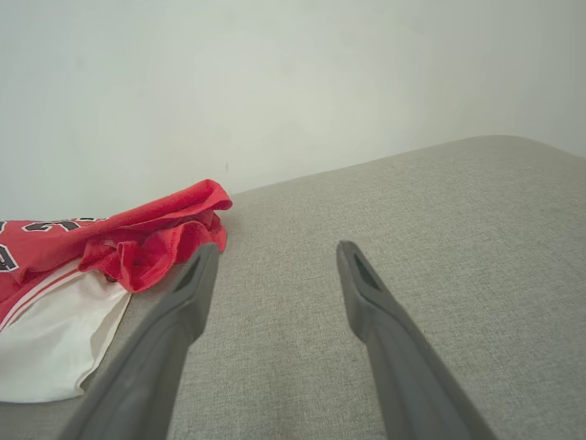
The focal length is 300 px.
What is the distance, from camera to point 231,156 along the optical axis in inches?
24.17

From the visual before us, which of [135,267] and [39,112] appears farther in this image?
[39,112]

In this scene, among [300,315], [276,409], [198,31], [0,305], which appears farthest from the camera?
[198,31]

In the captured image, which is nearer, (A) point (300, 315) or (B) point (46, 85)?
(A) point (300, 315)

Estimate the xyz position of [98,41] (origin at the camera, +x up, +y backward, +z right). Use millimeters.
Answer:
(308, -523, -336)

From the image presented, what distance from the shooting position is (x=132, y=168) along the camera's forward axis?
619mm

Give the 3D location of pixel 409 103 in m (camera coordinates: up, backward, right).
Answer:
(0.216, -0.574, 0.217)

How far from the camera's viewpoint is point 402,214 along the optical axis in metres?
0.296

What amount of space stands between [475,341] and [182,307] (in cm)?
17.4

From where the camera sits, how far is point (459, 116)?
22.99 inches

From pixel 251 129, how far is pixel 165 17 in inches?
8.86

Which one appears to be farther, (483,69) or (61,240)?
(483,69)

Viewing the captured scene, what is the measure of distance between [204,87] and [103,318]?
45.4cm

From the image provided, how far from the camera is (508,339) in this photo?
0.168 meters

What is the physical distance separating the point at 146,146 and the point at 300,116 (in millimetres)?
310

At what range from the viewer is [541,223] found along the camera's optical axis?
24.5cm

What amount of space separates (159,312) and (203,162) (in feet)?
1.901

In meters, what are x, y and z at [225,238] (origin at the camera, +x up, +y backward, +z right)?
(-0.019, -0.317, -0.071)

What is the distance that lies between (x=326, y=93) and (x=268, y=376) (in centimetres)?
51.4

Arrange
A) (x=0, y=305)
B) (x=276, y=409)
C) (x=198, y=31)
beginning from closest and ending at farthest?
(x=276, y=409)
(x=0, y=305)
(x=198, y=31)

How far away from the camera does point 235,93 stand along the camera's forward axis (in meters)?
0.564

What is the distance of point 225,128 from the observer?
59.1cm

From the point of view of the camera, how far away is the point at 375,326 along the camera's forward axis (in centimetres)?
7.7
